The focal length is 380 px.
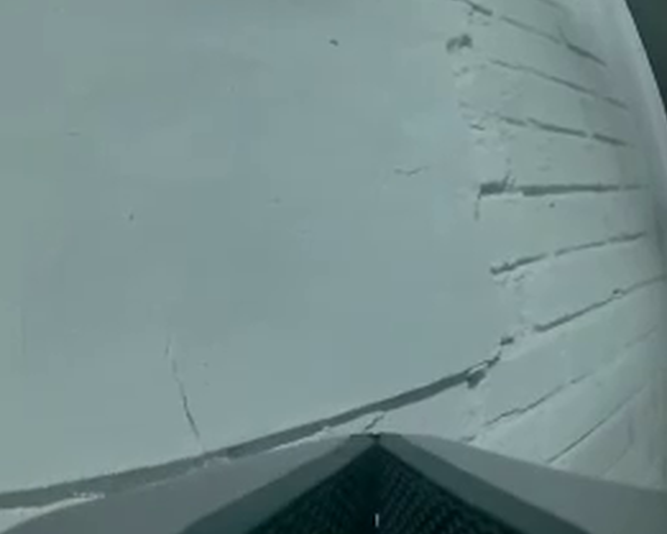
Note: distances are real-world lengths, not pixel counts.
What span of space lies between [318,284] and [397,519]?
13.5 centimetres

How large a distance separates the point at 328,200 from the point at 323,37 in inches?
4.59

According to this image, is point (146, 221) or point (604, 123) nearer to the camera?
point (146, 221)

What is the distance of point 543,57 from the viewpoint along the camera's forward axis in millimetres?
362

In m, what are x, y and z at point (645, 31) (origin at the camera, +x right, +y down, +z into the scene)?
(0.510, -0.399, 0.455)

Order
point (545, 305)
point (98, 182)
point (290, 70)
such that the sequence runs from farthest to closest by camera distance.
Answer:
point (545, 305)
point (290, 70)
point (98, 182)

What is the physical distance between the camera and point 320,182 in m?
0.222

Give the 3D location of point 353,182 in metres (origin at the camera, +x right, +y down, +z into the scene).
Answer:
(0.012, -0.052, 0.232)

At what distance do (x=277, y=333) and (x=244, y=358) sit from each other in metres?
0.021

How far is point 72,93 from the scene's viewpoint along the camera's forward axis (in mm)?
169

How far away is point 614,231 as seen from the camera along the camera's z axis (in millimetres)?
379

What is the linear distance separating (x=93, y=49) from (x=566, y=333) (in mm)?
401

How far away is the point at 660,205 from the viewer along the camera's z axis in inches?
18.11

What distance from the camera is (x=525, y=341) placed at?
11.00 inches

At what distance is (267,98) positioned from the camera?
0.214m

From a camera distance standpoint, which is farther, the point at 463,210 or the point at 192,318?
the point at 463,210

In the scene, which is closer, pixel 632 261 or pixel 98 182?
pixel 98 182

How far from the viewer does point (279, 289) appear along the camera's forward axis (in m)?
0.203

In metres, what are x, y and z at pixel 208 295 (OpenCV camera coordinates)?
(-0.061, 0.014, 0.188)

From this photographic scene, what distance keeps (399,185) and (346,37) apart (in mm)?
113

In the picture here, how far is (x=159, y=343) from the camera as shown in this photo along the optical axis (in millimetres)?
174

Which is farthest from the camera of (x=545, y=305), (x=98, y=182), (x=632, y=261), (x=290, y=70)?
(x=632, y=261)

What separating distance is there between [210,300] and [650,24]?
2.496 feet
